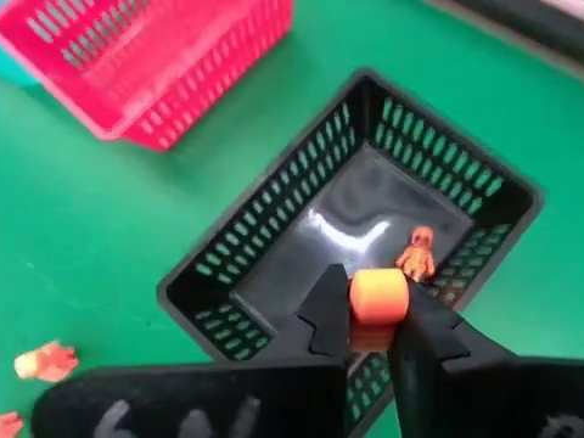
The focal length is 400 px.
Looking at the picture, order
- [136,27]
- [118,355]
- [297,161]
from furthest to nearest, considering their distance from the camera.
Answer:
[136,27] → [118,355] → [297,161]

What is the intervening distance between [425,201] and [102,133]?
6.92 inches

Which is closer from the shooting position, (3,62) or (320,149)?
(320,149)

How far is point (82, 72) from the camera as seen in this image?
0.28m

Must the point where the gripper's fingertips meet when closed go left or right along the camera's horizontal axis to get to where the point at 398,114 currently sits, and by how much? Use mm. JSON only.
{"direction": "right", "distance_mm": 34}

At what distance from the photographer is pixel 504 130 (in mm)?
231

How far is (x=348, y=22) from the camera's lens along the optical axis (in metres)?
0.27

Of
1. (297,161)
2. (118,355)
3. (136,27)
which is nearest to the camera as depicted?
(297,161)

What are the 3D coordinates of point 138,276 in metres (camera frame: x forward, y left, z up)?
(0.249, 0.093, -0.035)

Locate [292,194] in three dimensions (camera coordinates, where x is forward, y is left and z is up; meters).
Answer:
(0.216, -0.001, 0.013)

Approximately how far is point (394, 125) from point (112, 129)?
144 millimetres

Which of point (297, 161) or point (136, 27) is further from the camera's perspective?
point (136, 27)

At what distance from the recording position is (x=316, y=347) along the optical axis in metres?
0.06

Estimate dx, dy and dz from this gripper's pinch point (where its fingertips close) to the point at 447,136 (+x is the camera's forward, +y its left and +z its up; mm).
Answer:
(79, -55, 59)

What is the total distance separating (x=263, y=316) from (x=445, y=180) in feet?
0.43

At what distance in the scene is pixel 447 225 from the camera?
0.22 metres

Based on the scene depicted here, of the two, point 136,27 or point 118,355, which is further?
point 136,27

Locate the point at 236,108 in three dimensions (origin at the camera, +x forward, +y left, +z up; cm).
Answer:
(26.6, 3.6, 7.3)

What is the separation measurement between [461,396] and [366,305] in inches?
1.26

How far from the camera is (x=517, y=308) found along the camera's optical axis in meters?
0.21

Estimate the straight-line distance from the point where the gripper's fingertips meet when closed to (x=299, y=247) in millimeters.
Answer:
125

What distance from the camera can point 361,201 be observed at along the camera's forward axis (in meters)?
0.23

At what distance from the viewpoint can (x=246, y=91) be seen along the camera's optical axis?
0.877 ft

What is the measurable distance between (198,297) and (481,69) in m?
0.22

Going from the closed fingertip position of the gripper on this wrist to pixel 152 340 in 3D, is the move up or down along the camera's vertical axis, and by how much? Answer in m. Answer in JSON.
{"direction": "down", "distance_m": 0.052}

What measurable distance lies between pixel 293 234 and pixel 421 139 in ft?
0.29

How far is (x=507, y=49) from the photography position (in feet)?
0.79
